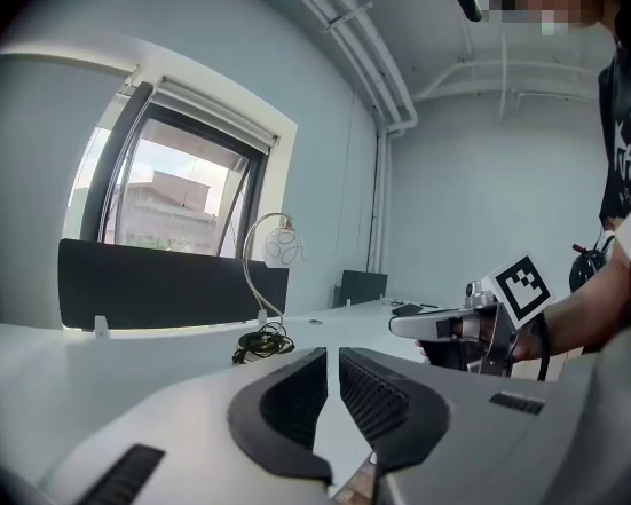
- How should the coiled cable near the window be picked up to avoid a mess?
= Grip the whole bundle gently, without tugging loose strands.
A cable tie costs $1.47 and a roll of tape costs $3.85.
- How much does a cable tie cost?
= $1.47
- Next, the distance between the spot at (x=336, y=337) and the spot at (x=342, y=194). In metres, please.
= 1.03
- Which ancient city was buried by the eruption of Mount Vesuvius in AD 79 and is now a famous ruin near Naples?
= Pompeii was buried by the eruption of Mount Vesuvius.
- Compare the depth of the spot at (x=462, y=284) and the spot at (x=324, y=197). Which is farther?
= spot at (x=462, y=284)
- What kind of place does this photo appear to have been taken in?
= It looks like an indoor room with pale walls, a window and exposed pipes near the ceiling.
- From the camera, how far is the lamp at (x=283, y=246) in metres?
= 0.46
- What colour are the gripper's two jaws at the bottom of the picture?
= The gripper's jaws are black.
